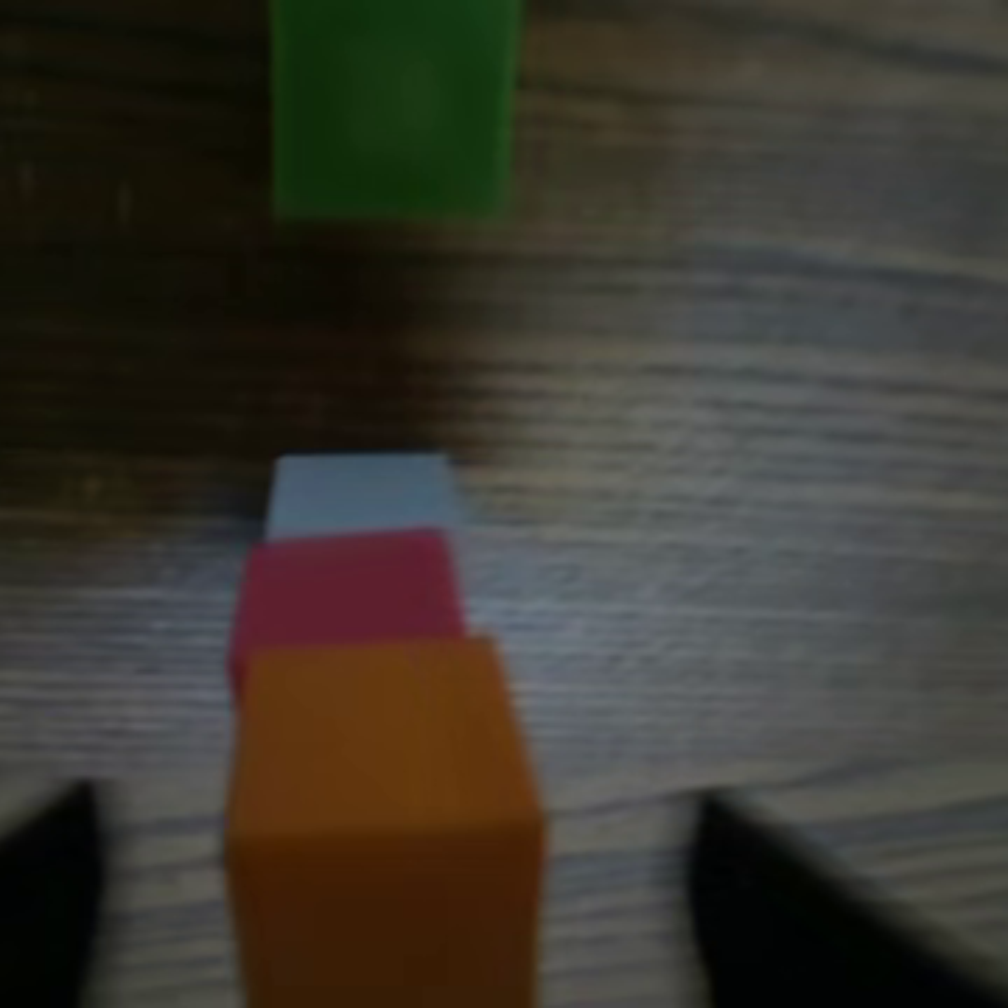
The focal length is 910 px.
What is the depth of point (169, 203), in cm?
12.4
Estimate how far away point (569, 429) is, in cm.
14.0
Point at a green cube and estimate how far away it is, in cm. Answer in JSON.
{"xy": [393, 107], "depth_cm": 9.7}
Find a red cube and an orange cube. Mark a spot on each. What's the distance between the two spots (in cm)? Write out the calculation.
Red cube: at (345, 595), depth ≈ 10.3 cm
Orange cube: at (376, 757), depth ≈ 7.9 cm
Offset in the image plane ≈ 1.2 cm
Depth offset = 10.3 - 7.9 = 2.4 cm
Distance = √(offset in the image plane² + depth offset²) = √(1.2² + 2.4²) = 2.7 cm
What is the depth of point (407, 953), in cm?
7.6
